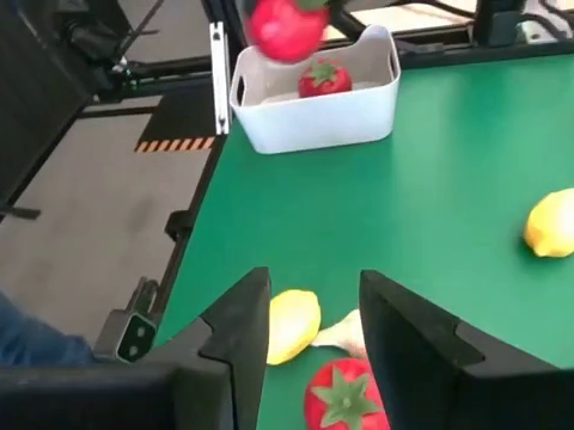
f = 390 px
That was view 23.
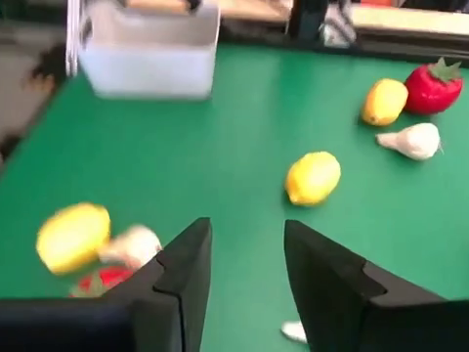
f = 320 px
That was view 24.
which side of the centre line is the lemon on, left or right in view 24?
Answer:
Right.
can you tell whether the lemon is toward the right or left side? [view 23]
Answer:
Right.
